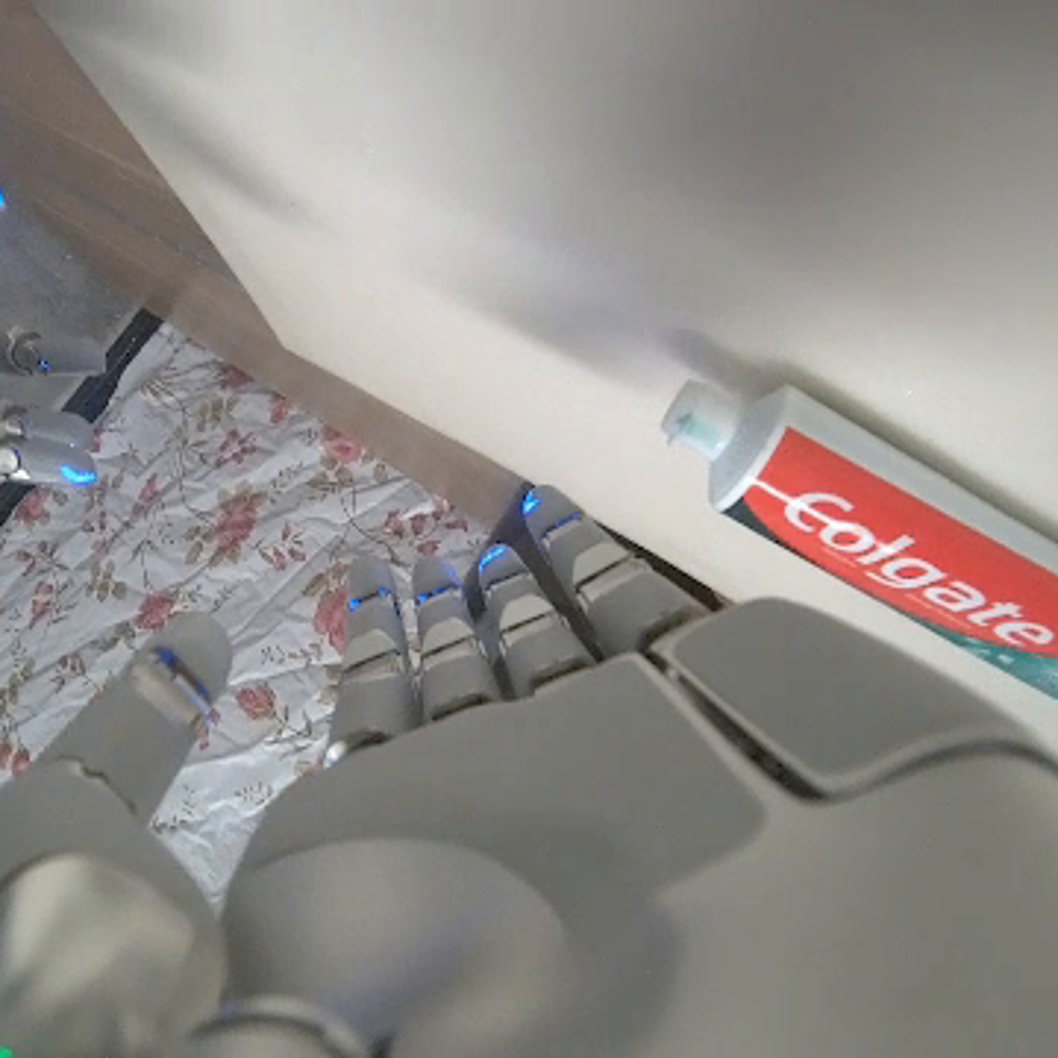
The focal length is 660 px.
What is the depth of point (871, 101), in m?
0.12
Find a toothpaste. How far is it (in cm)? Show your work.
Position in the image: (985, 601)
Edges: (988, 660), (1056, 544)
Size in pixels = sqrt((1056 - 988)^2 + (660 - 544)^2) = 134 px
Physical size ≈ 3.5 cm
Distance = focal length * physical size / size in pixels = 660 * 3.5 / 134 = 17.2 cm
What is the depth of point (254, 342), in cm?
66.8
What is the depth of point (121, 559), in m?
0.82
